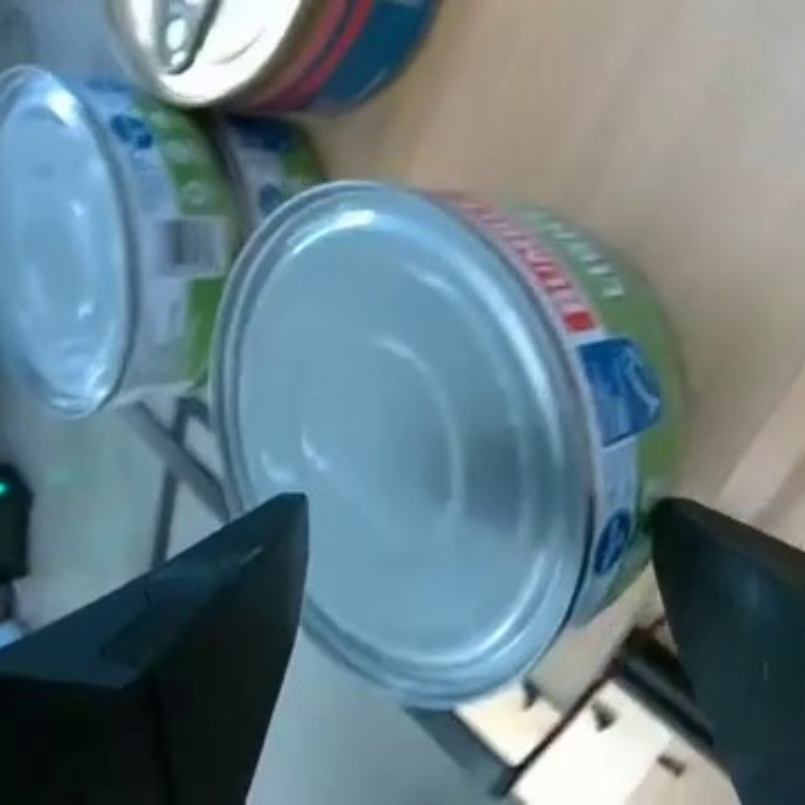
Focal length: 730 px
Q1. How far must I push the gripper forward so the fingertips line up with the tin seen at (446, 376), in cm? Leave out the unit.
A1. 2.1

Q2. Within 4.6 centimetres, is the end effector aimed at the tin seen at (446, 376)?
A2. yes

